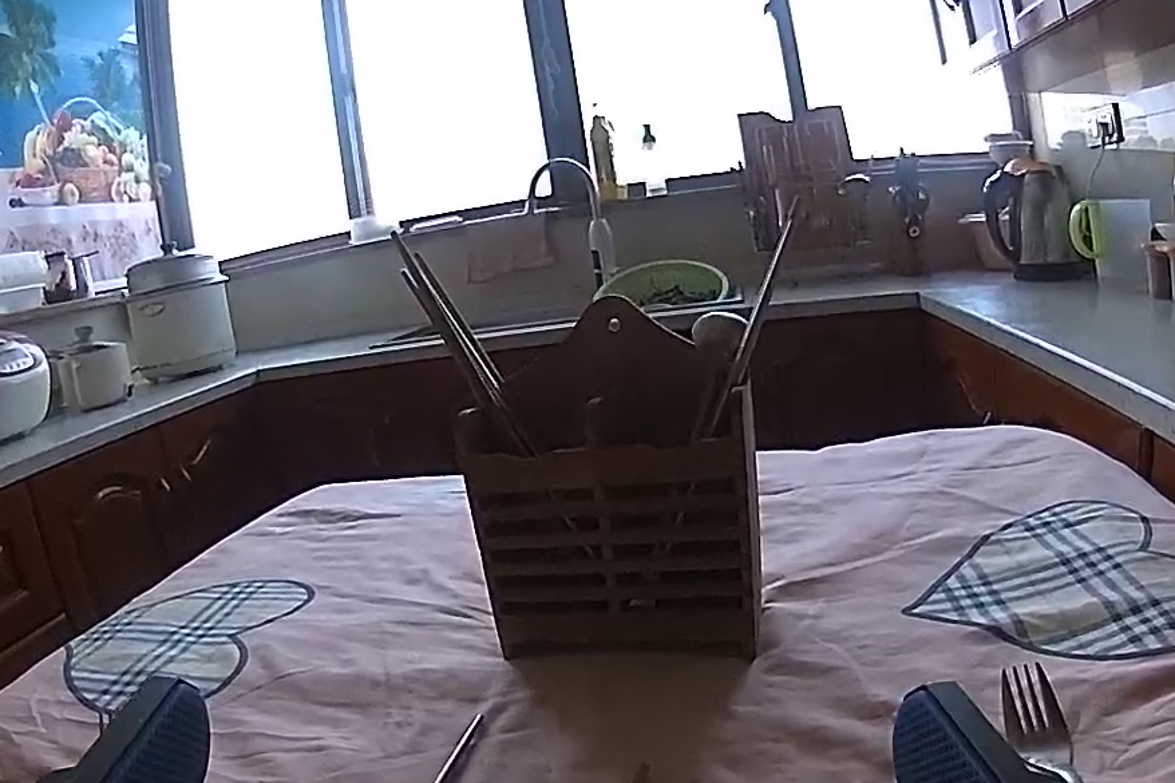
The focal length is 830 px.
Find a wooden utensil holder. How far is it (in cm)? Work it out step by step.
Location: (606, 549)
Edge pixels: (480, 544), (757, 521)
Span in pixels = √((757 - 480)² + (544 - 521)²) = 278 px
Real span ≈ 13.6 cm
Depth = focal length · real span / span in pixels = 830 · 13.6 / 278 = 40.6 cm
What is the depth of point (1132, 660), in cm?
28.8
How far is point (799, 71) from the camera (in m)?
1.865
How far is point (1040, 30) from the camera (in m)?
1.062
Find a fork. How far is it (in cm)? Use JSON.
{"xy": [1037, 730], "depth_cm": 26.9}
